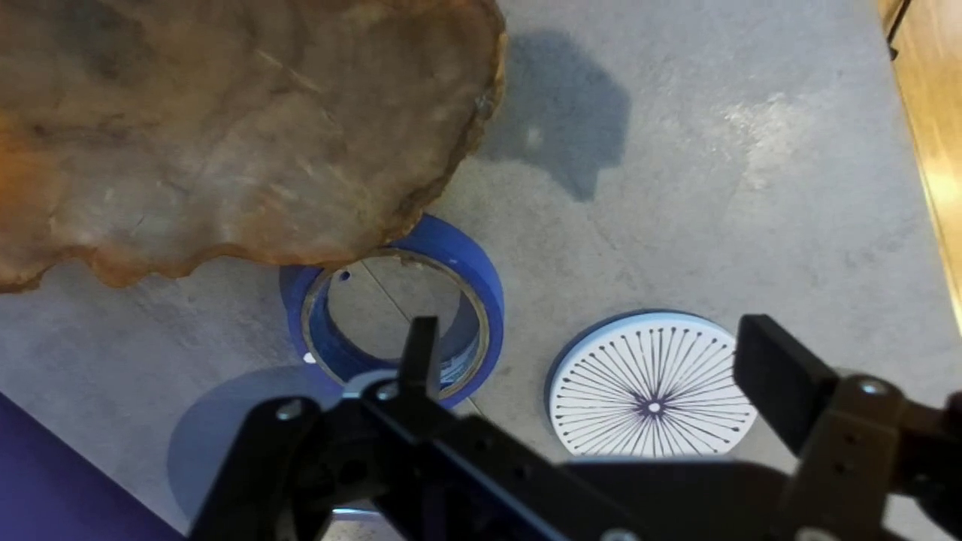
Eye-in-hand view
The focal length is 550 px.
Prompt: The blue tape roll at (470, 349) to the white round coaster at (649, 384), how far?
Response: About 3.5 inches.

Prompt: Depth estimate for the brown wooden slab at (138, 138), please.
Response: About 8.4 inches.

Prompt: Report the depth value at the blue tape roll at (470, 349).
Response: About 10.0 inches.

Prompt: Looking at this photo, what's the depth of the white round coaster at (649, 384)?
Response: About 10.5 inches.

